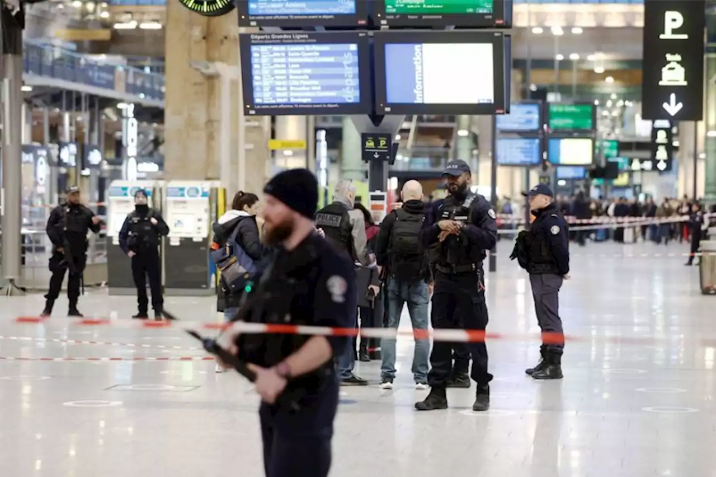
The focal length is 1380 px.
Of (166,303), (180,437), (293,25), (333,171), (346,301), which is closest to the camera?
(346,301)

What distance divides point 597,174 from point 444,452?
4670 cm

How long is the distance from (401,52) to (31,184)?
2720cm

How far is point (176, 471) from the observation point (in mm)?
7645

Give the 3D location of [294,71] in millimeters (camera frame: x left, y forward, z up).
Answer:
(771, 16703, 2021)

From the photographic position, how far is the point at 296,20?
16.2m

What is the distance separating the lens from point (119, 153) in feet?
184

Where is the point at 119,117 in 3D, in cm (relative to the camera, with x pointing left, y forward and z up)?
(928, 5353, 469)

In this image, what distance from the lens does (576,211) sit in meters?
49.5

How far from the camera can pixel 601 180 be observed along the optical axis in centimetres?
7469

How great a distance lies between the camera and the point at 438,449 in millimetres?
8367

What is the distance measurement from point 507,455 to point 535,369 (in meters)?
3.84

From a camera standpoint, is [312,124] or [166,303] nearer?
[166,303]

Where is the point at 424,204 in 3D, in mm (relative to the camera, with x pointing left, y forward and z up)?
(-546, 11234, 276)

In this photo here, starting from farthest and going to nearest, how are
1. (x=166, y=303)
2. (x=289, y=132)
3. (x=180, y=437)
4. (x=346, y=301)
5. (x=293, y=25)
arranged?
(x=289, y=132)
(x=166, y=303)
(x=293, y=25)
(x=180, y=437)
(x=346, y=301)

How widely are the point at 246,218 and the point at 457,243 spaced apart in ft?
7.64

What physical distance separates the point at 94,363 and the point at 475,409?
4.47m

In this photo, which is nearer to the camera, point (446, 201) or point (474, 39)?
point (446, 201)

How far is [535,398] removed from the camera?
10672mm

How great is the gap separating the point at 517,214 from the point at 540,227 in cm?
4229

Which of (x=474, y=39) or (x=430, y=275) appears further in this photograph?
(x=474, y=39)

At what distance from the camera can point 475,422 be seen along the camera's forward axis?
945cm

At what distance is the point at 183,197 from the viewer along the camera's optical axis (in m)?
21.8
